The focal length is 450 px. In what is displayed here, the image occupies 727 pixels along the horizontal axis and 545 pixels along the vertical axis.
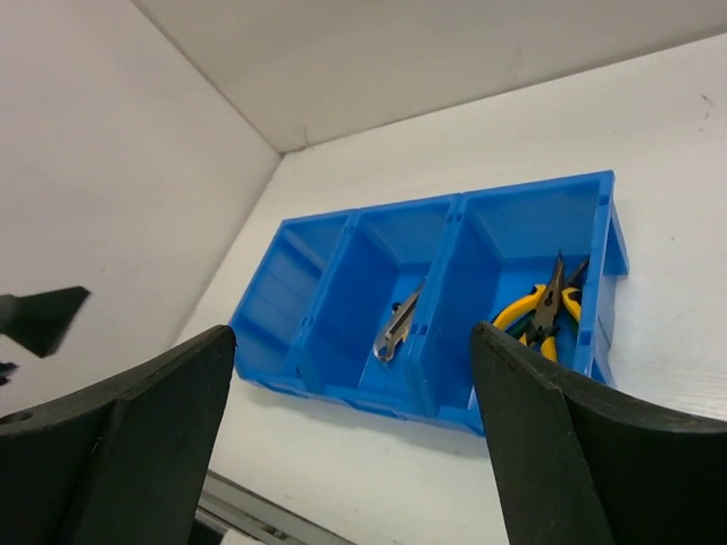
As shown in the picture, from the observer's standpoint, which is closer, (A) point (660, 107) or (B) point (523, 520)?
(B) point (523, 520)

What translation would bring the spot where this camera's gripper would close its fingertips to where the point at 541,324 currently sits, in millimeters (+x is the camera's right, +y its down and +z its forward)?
(177, 28, 289)

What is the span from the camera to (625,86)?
23.66 inches

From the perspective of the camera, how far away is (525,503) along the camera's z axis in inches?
3.86

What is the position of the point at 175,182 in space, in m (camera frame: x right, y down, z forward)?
(-0.389, -0.191, 0.914)

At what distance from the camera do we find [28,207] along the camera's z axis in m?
0.721

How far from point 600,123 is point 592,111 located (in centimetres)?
3.0

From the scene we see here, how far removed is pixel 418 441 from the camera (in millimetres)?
481

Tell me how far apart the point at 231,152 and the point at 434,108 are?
1.545 ft

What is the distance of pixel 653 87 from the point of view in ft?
1.884

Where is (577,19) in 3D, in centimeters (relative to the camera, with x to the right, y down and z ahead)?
(29.7, -35.8, 62.1)

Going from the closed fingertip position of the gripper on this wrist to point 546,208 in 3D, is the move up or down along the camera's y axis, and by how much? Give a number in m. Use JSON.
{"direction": "up", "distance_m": 0.087}

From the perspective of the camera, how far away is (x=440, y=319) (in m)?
0.433

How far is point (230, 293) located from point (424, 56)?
0.560 m

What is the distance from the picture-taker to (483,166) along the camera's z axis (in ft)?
2.205

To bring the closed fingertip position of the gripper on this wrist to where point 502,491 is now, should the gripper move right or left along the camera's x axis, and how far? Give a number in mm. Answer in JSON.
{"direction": "right", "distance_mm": 41}

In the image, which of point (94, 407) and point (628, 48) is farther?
point (628, 48)

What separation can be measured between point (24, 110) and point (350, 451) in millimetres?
743

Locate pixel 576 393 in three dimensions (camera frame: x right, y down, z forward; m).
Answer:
(0.040, 0.023, 0.085)

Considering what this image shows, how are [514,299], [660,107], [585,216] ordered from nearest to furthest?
[585,216]
[514,299]
[660,107]

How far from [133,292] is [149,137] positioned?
0.304 m

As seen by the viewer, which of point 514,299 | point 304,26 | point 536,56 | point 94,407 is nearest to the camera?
point 94,407

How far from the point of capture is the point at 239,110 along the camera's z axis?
3.396 ft

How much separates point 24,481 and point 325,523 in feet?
1.618

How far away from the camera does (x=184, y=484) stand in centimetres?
10.9

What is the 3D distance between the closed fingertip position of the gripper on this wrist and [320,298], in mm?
383

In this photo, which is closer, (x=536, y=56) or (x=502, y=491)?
(x=502, y=491)
